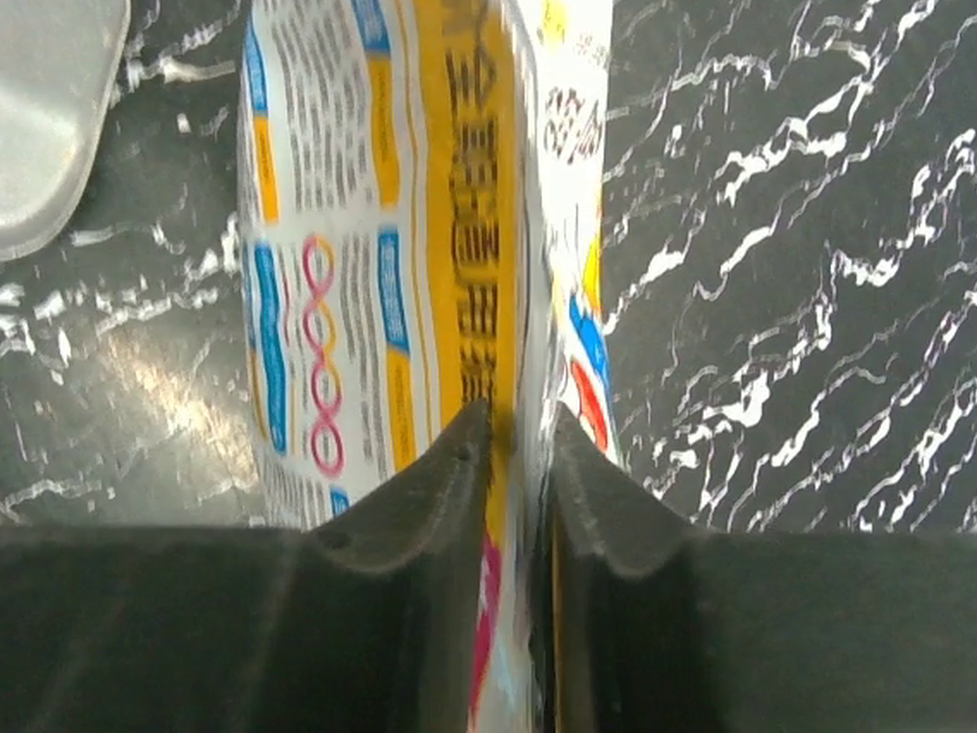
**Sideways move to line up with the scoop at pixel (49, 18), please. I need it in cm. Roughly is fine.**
left by 21 centimetres

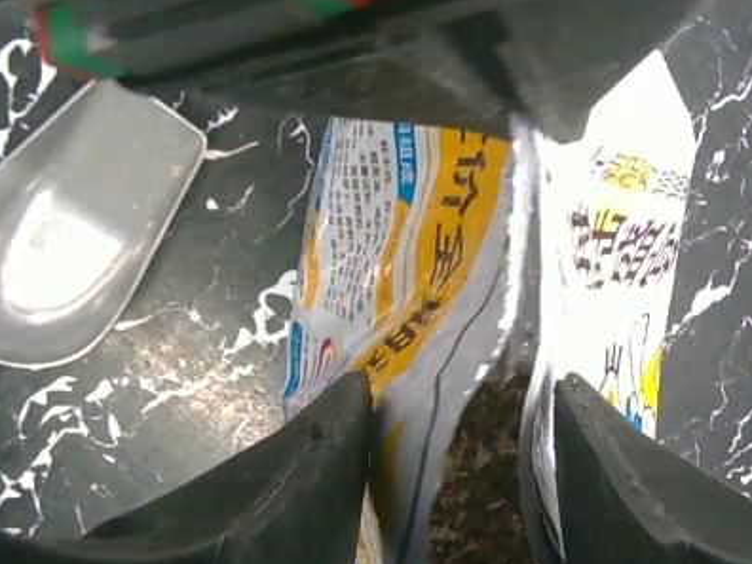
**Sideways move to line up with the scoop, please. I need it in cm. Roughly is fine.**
left by 21 centimetres

